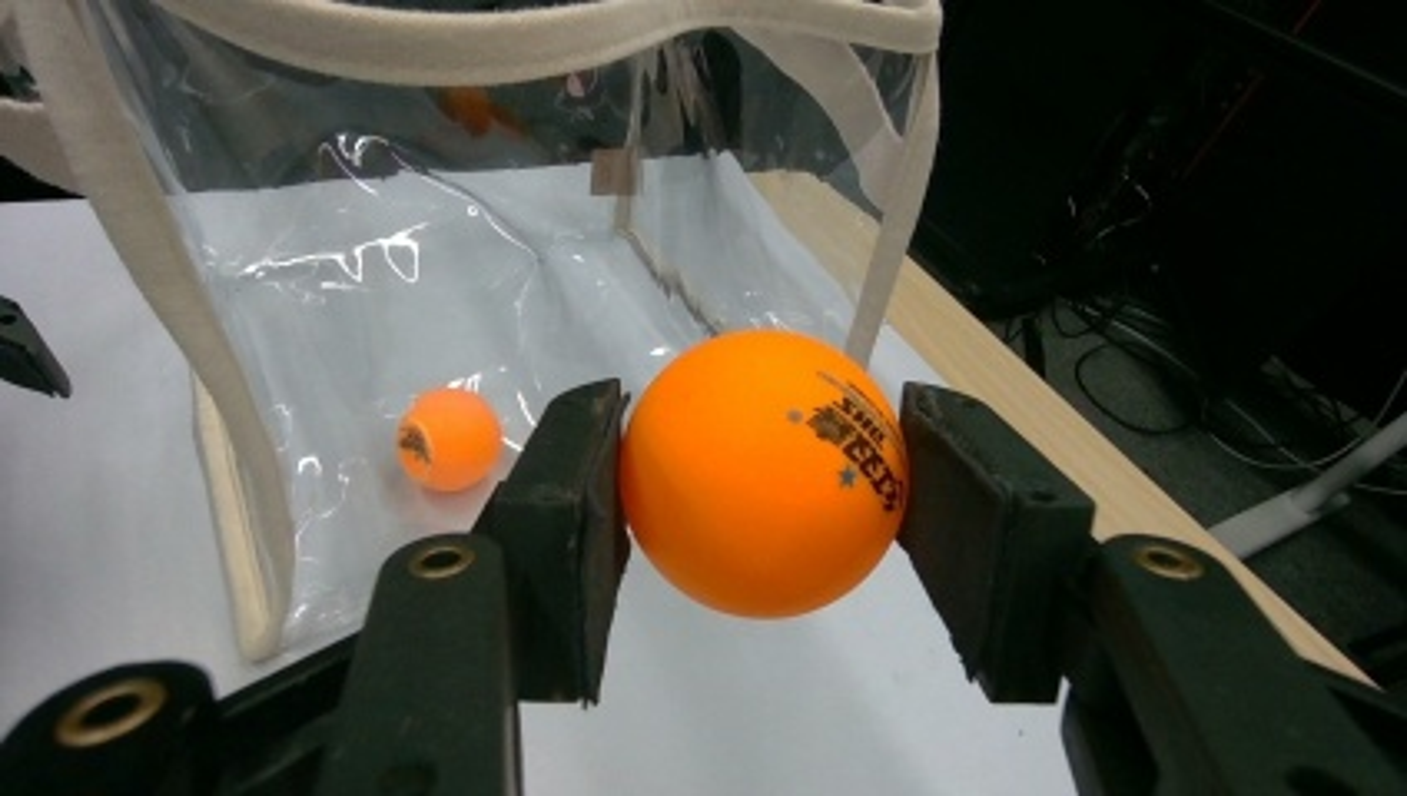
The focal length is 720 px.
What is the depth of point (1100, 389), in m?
1.510
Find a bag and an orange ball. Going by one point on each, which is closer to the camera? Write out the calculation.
Bag: at (456, 194), depth ≈ 39.9 cm
Orange ball: at (452, 432), depth ≈ 27.1 cm
Depths: 27.1 < 39.9
Answer: orange ball
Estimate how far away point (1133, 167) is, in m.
1.590
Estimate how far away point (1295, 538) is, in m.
1.327
